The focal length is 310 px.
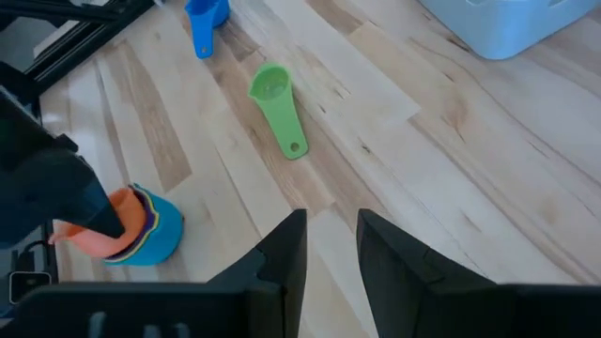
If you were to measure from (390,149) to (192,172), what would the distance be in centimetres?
24.7

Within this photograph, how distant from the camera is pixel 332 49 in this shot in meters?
0.394

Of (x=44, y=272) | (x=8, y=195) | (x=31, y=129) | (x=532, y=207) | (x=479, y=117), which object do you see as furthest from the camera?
(x=44, y=272)

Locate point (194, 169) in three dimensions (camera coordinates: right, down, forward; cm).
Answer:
(-14.1, -0.3, 39.3)

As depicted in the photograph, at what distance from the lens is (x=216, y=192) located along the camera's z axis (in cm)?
36.9

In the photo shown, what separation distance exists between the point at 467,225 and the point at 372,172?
9.9 cm

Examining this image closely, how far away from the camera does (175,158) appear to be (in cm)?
41.3

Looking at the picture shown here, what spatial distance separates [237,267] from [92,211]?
0.865 feet

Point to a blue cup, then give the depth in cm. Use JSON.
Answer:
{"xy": [204, 17], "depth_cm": 45.5}

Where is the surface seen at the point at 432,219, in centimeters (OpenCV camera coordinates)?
(11.8, 4.4, 27.8)

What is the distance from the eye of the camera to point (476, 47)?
31.5 cm

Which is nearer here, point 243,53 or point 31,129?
point 31,129

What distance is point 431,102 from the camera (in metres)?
0.321

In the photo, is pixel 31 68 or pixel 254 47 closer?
pixel 254 47

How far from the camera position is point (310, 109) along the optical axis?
36.9 centimetres

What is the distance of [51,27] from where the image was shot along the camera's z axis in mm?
675

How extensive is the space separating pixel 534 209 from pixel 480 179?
0.047 meters

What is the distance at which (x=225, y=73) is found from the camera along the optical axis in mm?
443
